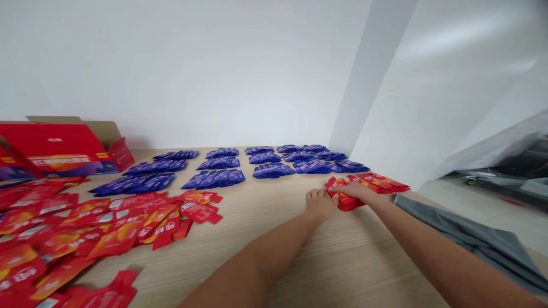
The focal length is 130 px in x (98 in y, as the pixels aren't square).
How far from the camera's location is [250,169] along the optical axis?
636 mm

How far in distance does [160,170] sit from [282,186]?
541 mm

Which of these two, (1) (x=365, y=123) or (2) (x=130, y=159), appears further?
(1) (x=365, y=123)

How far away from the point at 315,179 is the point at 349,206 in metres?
0.199

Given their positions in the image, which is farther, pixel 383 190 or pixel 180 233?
pixel 383 190

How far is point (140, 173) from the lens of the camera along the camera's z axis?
55.5 cm

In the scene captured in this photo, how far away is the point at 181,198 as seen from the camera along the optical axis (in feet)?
1.395

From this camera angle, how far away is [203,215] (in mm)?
361

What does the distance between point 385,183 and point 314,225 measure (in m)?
0.384

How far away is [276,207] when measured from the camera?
0.405 meters

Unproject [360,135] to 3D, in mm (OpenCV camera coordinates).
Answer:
(594, -167, 892)

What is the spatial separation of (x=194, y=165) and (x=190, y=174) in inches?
3.54

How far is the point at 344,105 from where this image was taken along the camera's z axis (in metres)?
0.992

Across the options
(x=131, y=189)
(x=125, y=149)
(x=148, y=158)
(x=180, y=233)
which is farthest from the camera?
(x=148, y=158)

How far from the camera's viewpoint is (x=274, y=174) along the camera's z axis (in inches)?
22.31

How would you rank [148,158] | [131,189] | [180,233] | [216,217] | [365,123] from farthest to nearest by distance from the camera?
[365,123], [148,158], [131,189], [216,217], [180,233]

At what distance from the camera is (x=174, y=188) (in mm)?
485

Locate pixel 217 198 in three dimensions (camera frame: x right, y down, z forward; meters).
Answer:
(-0.177, 0.190, 0.434)

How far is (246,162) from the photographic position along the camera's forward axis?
71.9 centimetres

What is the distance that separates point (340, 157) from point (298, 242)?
67.0 centimetres

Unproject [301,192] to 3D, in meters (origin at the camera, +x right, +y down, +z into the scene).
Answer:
(0.108, 0.180, 0.481)

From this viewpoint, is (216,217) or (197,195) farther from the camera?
(197,195)

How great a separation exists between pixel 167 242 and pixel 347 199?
455 mm
